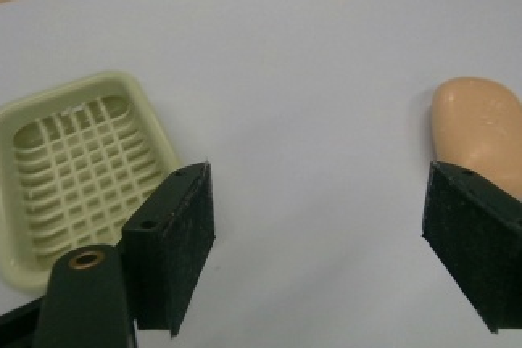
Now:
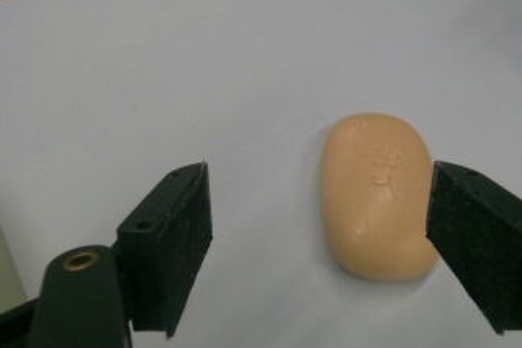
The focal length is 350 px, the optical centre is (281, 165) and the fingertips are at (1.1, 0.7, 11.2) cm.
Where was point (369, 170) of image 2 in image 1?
[479, 115]
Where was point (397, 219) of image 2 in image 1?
[506, 150]
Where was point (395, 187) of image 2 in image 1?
[502, 128]
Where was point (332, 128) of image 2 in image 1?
[441, 85]
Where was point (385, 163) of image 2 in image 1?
[493, 111]
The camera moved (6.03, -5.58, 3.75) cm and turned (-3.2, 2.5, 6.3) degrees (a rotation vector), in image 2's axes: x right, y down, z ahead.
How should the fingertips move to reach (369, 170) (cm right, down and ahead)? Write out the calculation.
Same point in image 1: (479, 115)
Lens distortion: small
With the camera's turn undone = (479, 115) rotated by (3.2, -2.5, -6.3) degrees = (454, 76)
Disparity in y = 76 - 170 = -94 px
Pixels from centre = 76 - 165 = -89 px
Depth = (focal length * move down - pixels from centre * move ahead) / disparity = (350 * (-5.58) - (-89) * 3.75) / (-94) = (-1953 - (-333.75)) / (-94) = -1619.25 / (-94) = 17.2 cm
Right of the camera = (x - centre x) * depth / focal length = (369 - 281) * 17.2 / 350 = 4.3 cm
Down from the camera = (y - centre y) * depth / focal length = (170 - 165) * 17.2 / 350 = 0.2 cm
Offset = (right, down, depth) - fingertips = (4.3, 0.2, 17.2) - (1.1, 0.7, 11.2) = (3.2, -0.5, 6.0) cm
Between the fingers? no
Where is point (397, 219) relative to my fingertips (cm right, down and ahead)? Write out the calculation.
Same point in image 1: (506, 150)
Lens distortion: small
With the camera's turn undone = (506, 150) rotated by (3.2, -2.5, -6.3) degrees = (482, 108)
Disparity in y = 108 - 219 = -111 px
Pixels from centre = 108 - 165 = -57 px
Depth = (focal length * move down - pixels from centre * move ahead) / disparity = (350 * (-5.58) - (-57) * 3.75) / (-111) = (-1953 - (-213.75)) / (-111) = -1739.25 / (-111) = 15.7 cm
Right of the camera = (x - centre x) * depth / focal length = (397 - 281) * 15.7 / 350 = 5.2 cm
Down from the camera = (y - centre y) * depth / focal length = (219 - 165) * 15.7 / 350 = 2.4 cm
Offset = (right, down, depth) - fingertips = (5.2, 2.4, 15.7) - (1.1, 0.7, 11.2) = (4.1, 1.7, 4.5) cm
Between the fingers? no
